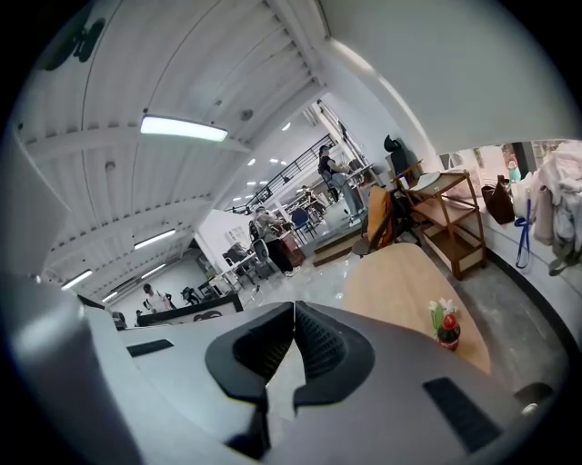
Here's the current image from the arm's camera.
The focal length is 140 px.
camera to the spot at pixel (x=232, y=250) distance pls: 4.42 metres.
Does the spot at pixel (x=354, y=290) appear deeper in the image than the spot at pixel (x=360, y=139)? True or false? False.
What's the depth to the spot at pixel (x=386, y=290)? 0.57 metres.
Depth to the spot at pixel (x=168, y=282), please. 3.94 metres.
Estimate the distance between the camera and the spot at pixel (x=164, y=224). 3.09 metres.
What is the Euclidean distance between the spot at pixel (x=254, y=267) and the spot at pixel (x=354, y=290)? 3.77 metres.
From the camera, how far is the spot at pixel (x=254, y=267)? 4.09 metres.
